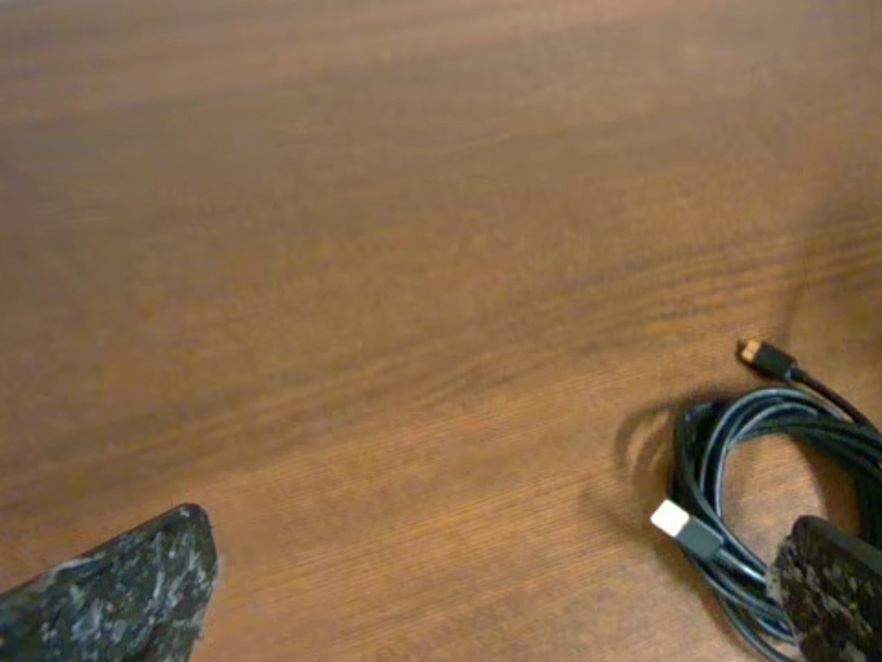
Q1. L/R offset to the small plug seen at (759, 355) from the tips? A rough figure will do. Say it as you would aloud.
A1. right one hundred forty millimetres

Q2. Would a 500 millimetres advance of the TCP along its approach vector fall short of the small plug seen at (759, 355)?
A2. nope

